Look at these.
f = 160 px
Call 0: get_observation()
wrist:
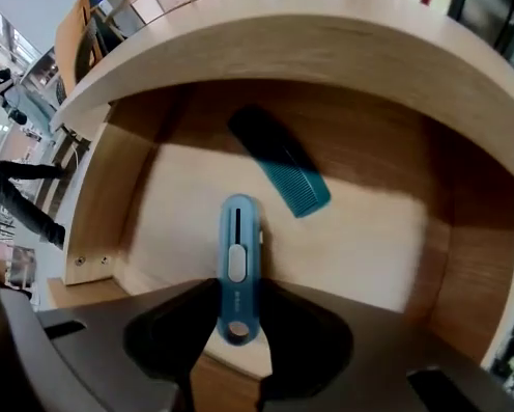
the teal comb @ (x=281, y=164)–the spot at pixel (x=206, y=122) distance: 95 millimetres.
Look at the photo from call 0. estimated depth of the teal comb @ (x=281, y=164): 118 millimetres.
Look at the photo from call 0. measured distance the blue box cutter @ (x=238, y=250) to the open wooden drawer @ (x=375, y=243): 106 millimetres.
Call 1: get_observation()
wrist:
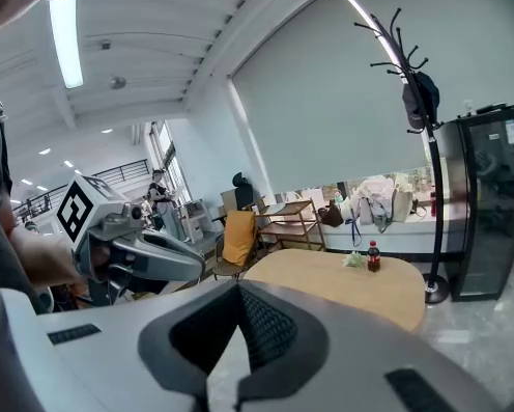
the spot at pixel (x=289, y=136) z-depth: 1678 millimetres.
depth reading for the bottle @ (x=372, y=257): 656 millimetres.
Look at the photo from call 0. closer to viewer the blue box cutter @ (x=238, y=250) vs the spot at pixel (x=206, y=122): The blue box cutter @ (x=238, y=250).
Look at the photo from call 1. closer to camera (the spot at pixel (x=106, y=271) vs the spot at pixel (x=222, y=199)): The spot at pixel (x=106, y=271).
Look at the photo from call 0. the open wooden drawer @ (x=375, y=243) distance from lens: 108 millimetres.
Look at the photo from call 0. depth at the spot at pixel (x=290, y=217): 124 millimetres.
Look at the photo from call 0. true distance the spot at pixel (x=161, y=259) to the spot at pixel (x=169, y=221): 40 millimetres.
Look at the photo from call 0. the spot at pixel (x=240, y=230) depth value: 109 millimetres.
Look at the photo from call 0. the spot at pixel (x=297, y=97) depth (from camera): 129 millimetres.
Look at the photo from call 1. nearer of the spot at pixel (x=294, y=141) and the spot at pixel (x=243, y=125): The spot at pixel (x=294, y=141).
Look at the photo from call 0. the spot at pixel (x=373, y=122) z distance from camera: 112 millimetres.
